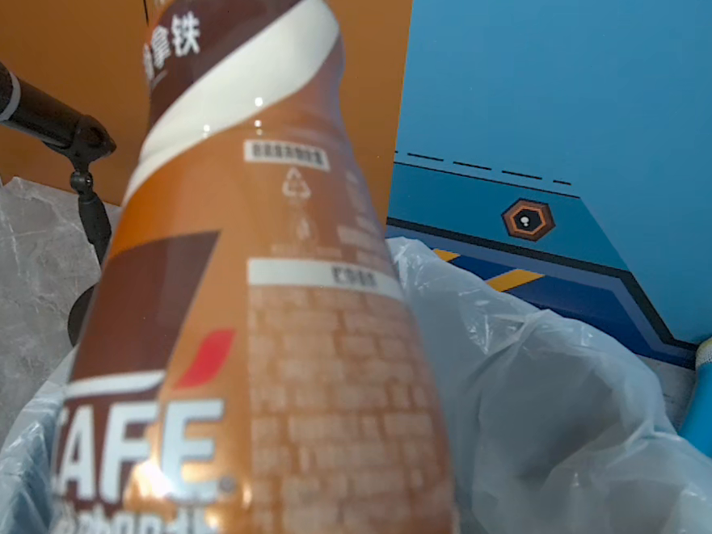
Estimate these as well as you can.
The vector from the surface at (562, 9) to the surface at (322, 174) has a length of 17.4 inches.
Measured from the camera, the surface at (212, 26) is 3.2 inches away.
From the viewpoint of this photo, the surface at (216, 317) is 2.4 inches away.
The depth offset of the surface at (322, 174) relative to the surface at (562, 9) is -14.7 inches.
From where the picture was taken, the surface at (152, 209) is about 2.7 inches away.
